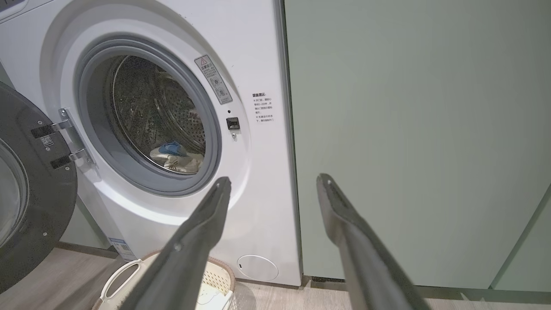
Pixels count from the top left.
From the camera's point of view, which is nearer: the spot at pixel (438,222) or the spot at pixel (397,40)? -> the spot at pixel (397,40)
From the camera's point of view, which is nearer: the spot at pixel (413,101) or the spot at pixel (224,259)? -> the spot at pixel (413,101)
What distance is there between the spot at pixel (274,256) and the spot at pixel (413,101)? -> 44.3 centimeters
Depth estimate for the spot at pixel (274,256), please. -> 51.8 centimeters
